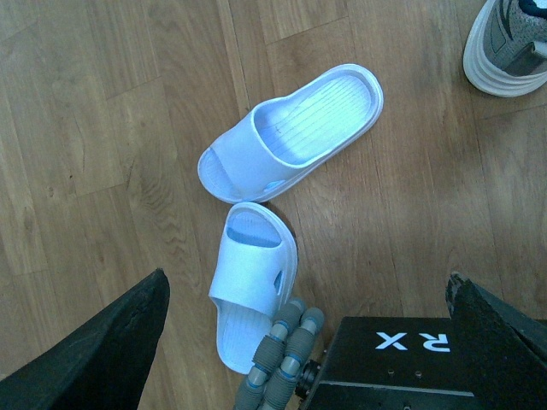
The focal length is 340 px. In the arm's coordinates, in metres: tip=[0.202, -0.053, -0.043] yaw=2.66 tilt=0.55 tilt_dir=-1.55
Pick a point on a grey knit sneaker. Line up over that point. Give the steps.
Grey knit sneaker: at (506, 47)
Spot straight below the gripper: (354, 216)
Error right in the image ≈ 0.120 m
Error up in the image ≈ 0.148 m
Image right, in the arm's axes = (cos(yaw), sin(yaw)) = (cos(2.66), sin(2.66)) = (-0.886, 0.463)
Image up, in the arm's axes = (-sin(yaw), cos(yaw)) = (-0.463, -0.886)
Move = error right · image right + error up · image up = 0.120 · (-0.886, 0.463) + 0.148 · (-0.463, -0.886) = (-0.175, -0.076) m
Target = tip + move = (0.202, -0.053) + (-0.175, -0.076) = (0.027, -0.129) m
Length of the move = √((-0.175)² + (-0.076)²) = 0.191 m
Lined up before moving (within 0.02 m)? 0.191 ≥ 0.02, so no
